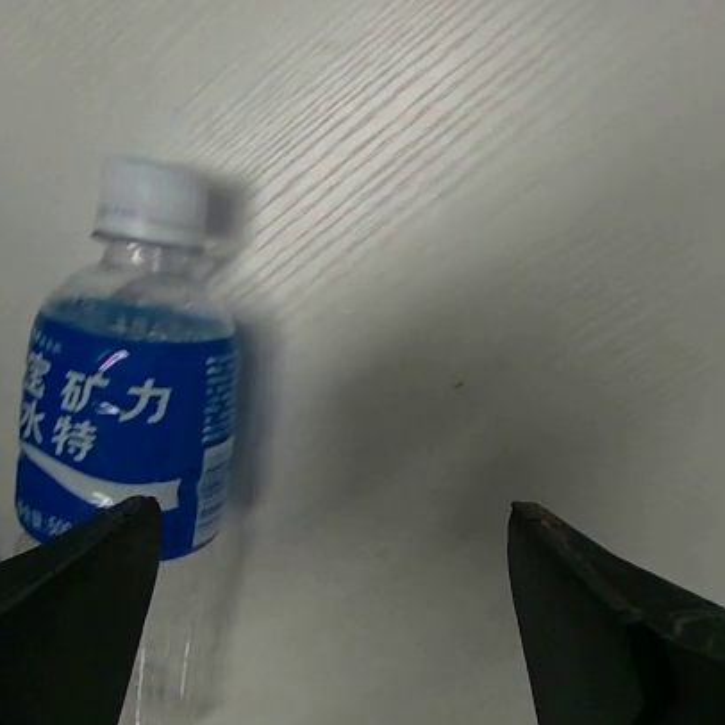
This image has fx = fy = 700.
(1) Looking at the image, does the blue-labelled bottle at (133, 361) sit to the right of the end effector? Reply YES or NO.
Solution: NO
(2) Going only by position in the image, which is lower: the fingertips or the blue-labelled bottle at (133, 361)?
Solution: the fingertips
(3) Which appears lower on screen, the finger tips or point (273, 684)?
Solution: point (273, 684)
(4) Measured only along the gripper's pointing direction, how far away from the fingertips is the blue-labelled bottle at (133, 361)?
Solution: roughly 5.5 centimetres
